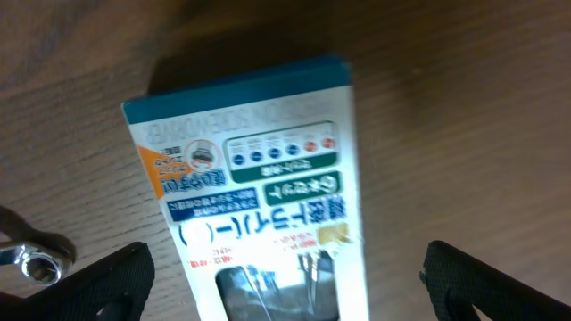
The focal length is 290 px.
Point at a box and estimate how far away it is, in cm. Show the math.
Position in the image: (244, 138)
Edges: (160, 205), (358, 187)
Size in the image = sqrt((358 - 160)**2 + (205 - 187)**2) = 199 px
Physical size ~ 7.2 cm
Depth = focal length * physical size / size in the image = 290 * 7.2 / 199 = 10.5 cm
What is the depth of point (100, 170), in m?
0.124
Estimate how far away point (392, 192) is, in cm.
13.2
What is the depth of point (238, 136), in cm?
9.7
